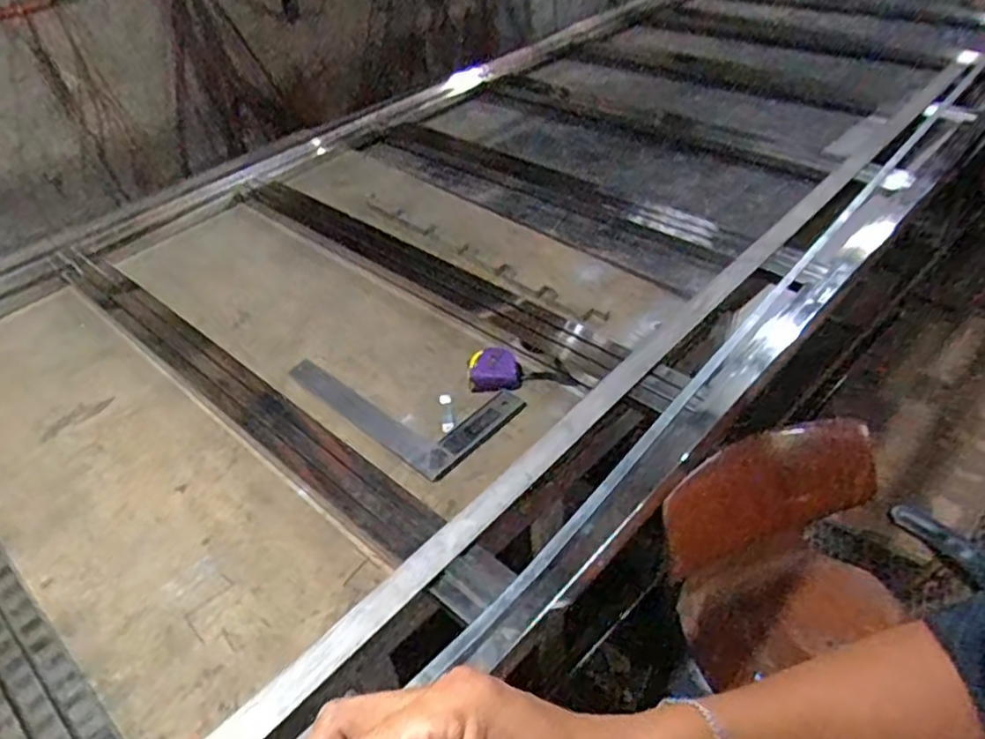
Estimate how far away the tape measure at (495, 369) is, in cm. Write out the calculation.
Edges: (467, 370), (522, 370)
Physical size ≈ 8.3 cm
Apparent size = 522 - 467 = 55 px
Focal length ≈ 690 px
Depth = focal length * physical size / apparent size = 690 * 8.3 / 55 = 104.1 cm
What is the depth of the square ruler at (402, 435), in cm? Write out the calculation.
Edges: (290, 370), (523, 409)
Physical size ≈ 35.4 cm
Apparent size = sqrt((523 - 290)^2 + (409 - 370)^2) = 236 px
Depth = focal length * physical size / apparent size = 690 * 35.4 / 236 = 103.5 cm
